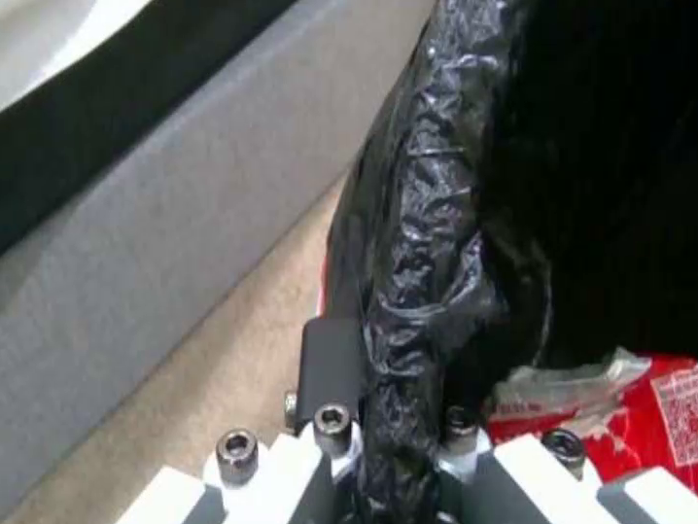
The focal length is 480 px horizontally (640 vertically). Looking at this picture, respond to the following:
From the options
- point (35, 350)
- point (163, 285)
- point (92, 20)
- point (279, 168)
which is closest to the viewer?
point (92, 20)

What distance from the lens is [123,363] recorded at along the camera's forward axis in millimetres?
452

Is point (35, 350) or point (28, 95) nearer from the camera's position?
point (28, 95)

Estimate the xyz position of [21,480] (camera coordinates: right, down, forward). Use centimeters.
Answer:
(-29.6, 14.8, 40.4)

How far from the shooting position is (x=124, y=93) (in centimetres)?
37.3

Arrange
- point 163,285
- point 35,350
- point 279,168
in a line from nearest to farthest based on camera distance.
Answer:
point 35,350 < point 163,285 < point 279,168

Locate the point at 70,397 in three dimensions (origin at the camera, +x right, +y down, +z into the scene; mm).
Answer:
(-256, 93, 417)

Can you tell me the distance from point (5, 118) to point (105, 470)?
25.6cm

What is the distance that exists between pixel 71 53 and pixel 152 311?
216mm

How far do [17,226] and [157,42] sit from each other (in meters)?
0.154

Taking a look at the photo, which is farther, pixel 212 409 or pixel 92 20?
pixel 212 409

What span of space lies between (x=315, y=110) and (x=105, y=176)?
0.890 feet

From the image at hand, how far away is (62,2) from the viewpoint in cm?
27.7

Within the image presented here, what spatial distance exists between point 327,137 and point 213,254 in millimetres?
199

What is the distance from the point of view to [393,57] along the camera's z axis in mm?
739

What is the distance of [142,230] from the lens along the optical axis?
16.72 inches

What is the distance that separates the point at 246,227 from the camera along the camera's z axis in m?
0.534

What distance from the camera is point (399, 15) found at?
2.438ft

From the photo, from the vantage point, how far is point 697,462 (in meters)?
0.228

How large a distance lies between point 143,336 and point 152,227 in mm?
89

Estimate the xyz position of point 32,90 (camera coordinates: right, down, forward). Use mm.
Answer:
(-209, -85, 307)

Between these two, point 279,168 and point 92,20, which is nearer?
point 92,20

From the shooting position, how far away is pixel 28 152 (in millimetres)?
317
